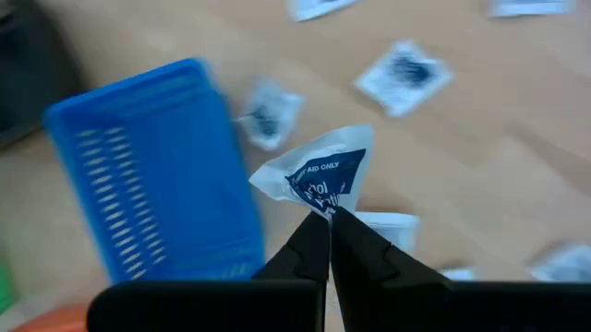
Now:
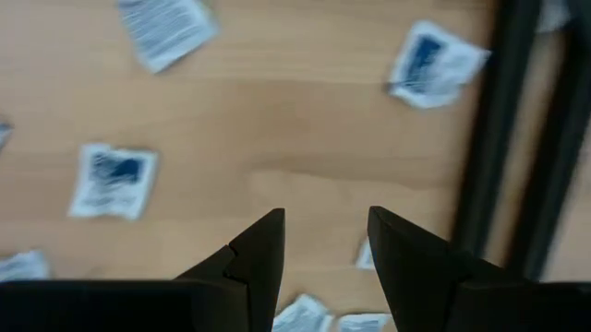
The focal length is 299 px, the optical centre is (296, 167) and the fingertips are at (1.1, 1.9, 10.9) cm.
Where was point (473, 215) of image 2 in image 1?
out of view
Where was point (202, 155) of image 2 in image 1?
[483, 97]
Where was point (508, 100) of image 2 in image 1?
out of view
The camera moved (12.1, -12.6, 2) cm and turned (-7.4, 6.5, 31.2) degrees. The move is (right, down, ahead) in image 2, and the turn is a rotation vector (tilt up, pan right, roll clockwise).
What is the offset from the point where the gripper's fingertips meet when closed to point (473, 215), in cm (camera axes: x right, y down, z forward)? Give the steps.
Same point in image 1: out of view, so can't triangulate
Depth by eye ≈ 22.0 cm
Right of the camera = (x - centre x) * depth / focal length = (473 - 296) * 22.0 / 299 = 13.0 cm
Down from the camera = (y - centre y) * depth / focal length = (215 - 167) * 22.0 / 299 = 3.5 cm
Offset = (right, down, depth) - fingertips = (13.0, 3.5, 22.0) - (1.1, 1.9, 10.9) = (11.9, 1.6, 11.1) cm
Between the fingers? no
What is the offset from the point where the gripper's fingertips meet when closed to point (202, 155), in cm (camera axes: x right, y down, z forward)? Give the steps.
Same point in image 1: (483, 97)
Lens distortion: small
Corrected for the turn = (483, 97) rotated by (7.4, -6.5, -31.2) degrees = (377, -18)
Shift in x = 377 - 202 = 175 px
Pixels from centre = 377 - 296 = 81 px
Depth = (focal length * move right - pixels from centre * move ahead) / shift = (299 * 12.1 - 81 * 2) / 175 = (3617.9 - 162) / 175 = 3455.9 / 175 = 19.7 cm
Right of the camera = (x - centre x) * depth / focal length = (202 - 296) * 19.7 / 299 = -6.2 cm
Down from the camera = (y - centre y) * depth / focal length = (155 - 167) * 19.7 / 299 = -0.8 cm
Offset = (right, down, depth) - fingertips = (-6.2, -0.8, 19.7) - (1.1, 1.9, 10.9) = (-7.3, -2.7, 8.8) cm
Between the fingers? no
